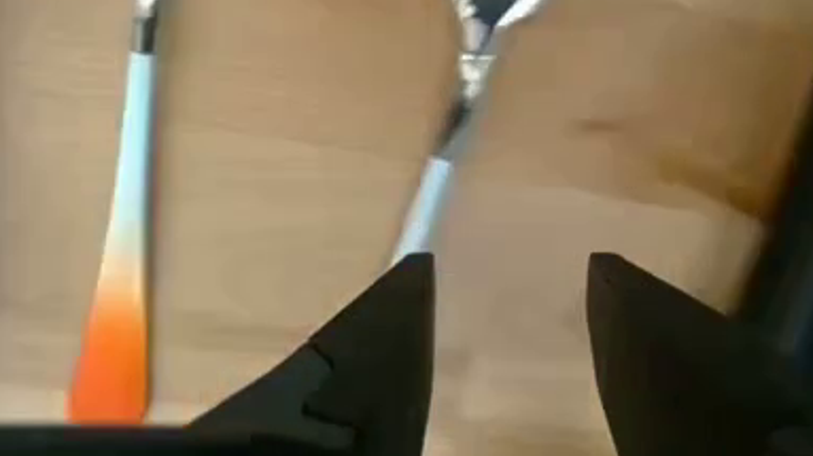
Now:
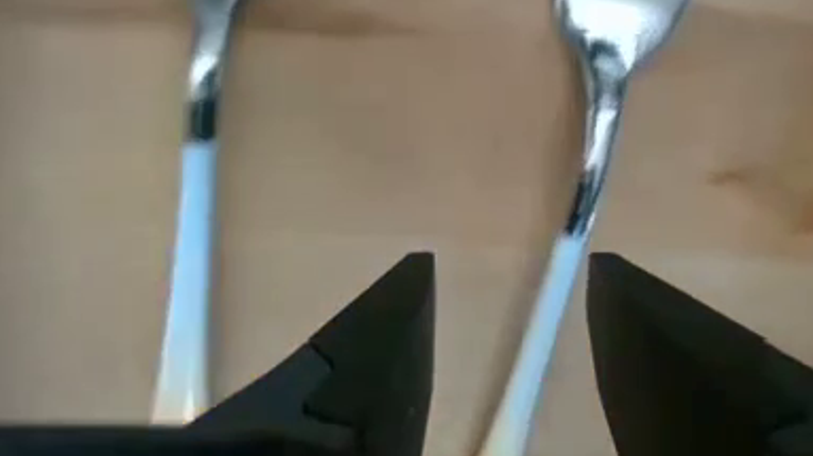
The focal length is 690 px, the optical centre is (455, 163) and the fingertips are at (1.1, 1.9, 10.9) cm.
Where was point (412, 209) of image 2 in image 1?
[316, 123]
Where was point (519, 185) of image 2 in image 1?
[408, 113]
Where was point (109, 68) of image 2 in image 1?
out of view
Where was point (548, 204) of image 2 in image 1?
[430, 130]
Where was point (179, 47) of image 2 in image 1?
out of view
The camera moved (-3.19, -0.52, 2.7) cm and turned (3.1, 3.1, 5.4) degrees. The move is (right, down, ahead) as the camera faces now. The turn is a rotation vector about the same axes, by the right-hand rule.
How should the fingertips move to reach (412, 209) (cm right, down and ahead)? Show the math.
Same point in image 1: (316, 123)
Lens distortion: small
Without the rotation = (316, 123) rotated by (-3.1, -3.1, -5.4) degrees = (275, 175)
Shift in x = 275 - 412 = -137 px
Pixels from centre = 275 - 455 = -180 px
Depth = (focal length × move right - pixels from centre × move ahead) / shift = (690 × (-3.19) - (-180) × 2.7) / (-137) = (-2201.1 - (-486)) / (-137) = -1715.1 / (-137) = 12.5 cm
Right of the camera = (x - centre x) × depth / focal length = (412 - 455) × 12.5 / 690 = -0.8 cm
Down from the camera = (y - centre y) × depth / focal length = (209 - 163) × 12.5 / 690 = 0.8 cm
Offset = (right, down, depth) - fingertips = (-0.8, 0.8, 12.5) - (1.1, 1.9, 10.9) = (-1.9, -1.1, 1.6) cm
Would closing now pinch that exact spot? no
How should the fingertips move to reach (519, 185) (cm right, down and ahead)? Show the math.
Same point in image 1: (408, 113)
Lens distortion: small
Without the rotation = (408, 113) rotated by (-3.1, -3.1, -5.4) degrees = (368, 157)
Shift in x = 368 - 519 = -151 px
Pixels from centre = 368 - 455 = -87 px
Depth = (focal length × move right - pixels from centre × move ahead) / shift = (690 × (-3.19) - (-87) × 2.7) / (-151) = (-2201.1 - (-234.9)) / (-151) = -1966.2 / (-151) = 13.0 cm
Right of the camera = (x - centre x) × depth / focal length = (519 - 455) × 13.0 / 690 = 1.2 cm
Down from the camera = (y - centre y) × depth / focal length = (185 - 163) × 13.0 / 690 = 0.4 cm
Offset = (right, down, depth) - fingertips = (1.2, 0.4, 13.0) - (1.1, 1.9, 10.9) = (0.1, -1.5, 2.1) cm
Would closing now pinch that exact spot? no
